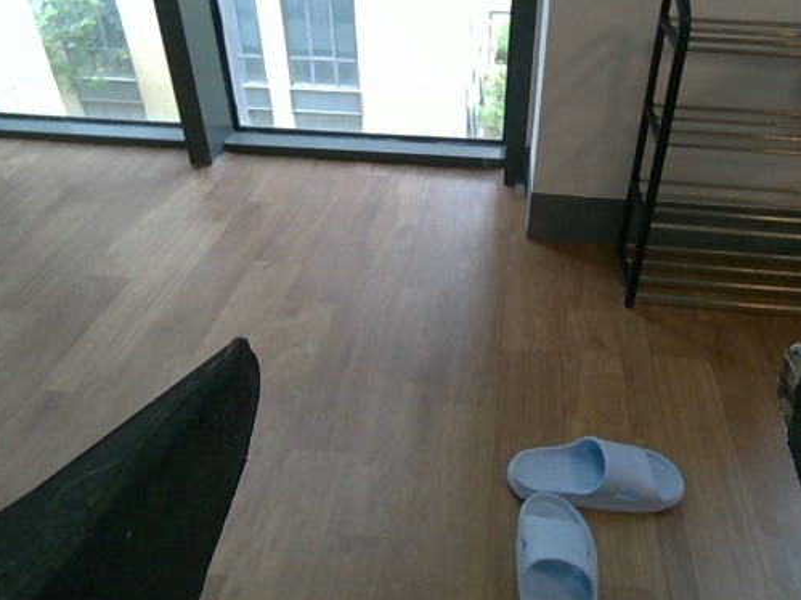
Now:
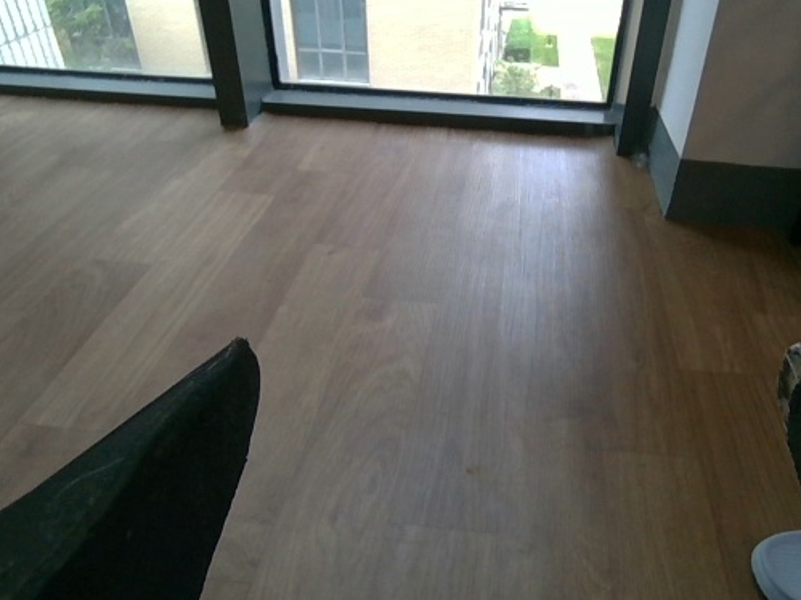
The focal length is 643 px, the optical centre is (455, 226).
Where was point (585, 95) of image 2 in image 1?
hidden
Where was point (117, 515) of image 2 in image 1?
on the gripper
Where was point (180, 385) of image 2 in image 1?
on the gripper
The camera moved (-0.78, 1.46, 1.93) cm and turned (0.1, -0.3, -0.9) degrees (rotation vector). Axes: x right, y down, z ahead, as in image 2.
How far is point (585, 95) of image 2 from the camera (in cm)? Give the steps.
Match in image 1: hidden, so can't triangulate
Depth: about 151.8 cm
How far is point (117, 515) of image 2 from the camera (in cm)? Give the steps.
Match in image 1: it moves with the camera, so can't triangulate
Depth: about 6.6 cm
